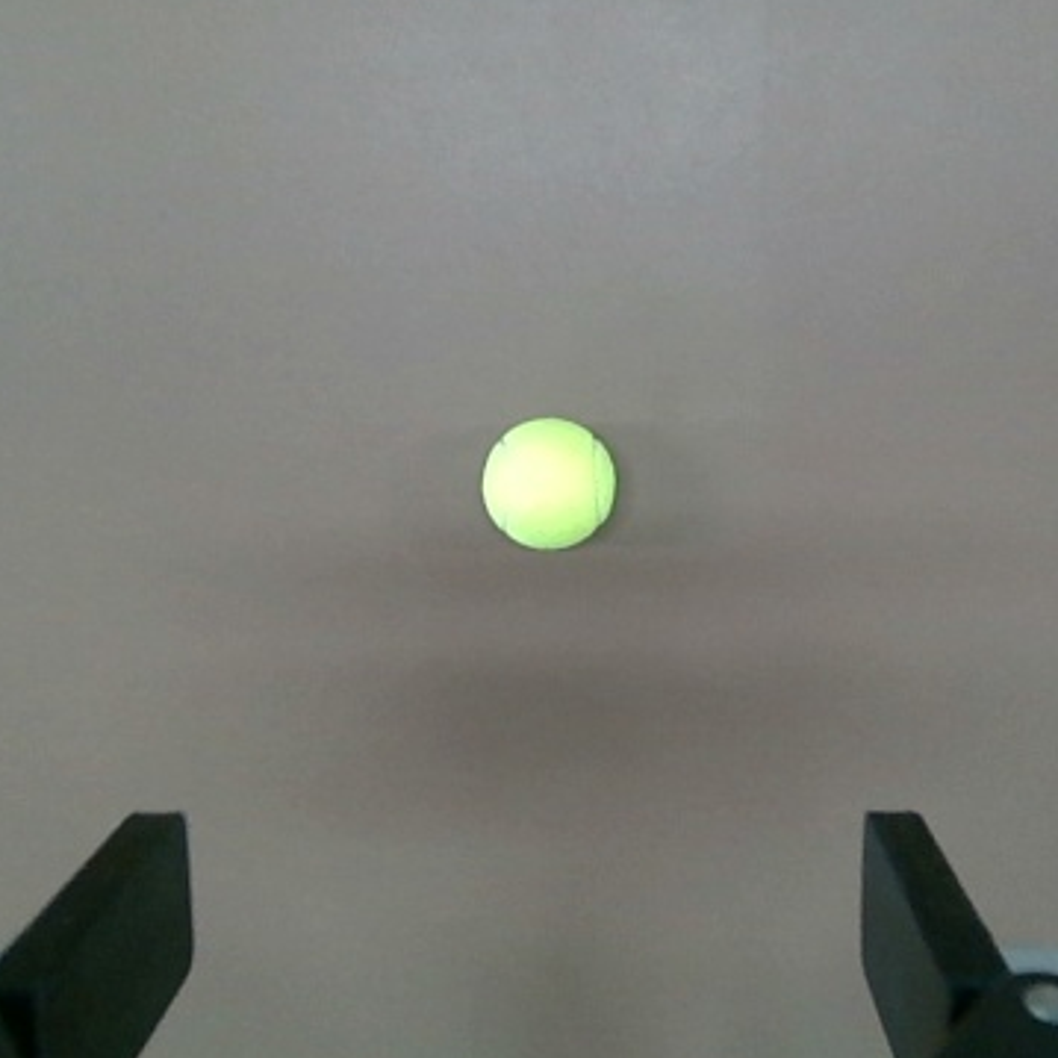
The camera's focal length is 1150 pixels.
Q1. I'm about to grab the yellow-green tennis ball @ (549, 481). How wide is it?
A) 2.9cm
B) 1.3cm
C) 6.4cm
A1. C) 6.4cm

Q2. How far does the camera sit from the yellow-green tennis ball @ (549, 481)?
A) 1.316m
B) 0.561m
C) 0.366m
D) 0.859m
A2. B) 0.561m

